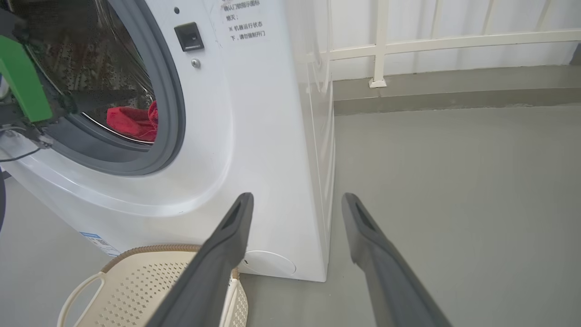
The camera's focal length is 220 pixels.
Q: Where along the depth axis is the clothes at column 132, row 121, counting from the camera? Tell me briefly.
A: Around 356 mm.
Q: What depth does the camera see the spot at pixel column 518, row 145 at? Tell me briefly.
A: Depth: 598 mm.
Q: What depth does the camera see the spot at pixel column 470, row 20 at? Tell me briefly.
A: Estimated at 720 mm.
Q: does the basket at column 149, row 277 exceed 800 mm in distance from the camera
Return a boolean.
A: false
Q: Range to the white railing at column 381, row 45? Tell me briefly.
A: 788 mm or so.
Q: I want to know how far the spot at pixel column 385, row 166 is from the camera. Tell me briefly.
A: Around 630 mm.
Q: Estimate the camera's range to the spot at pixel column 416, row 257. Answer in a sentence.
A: The depth is 426 mm.
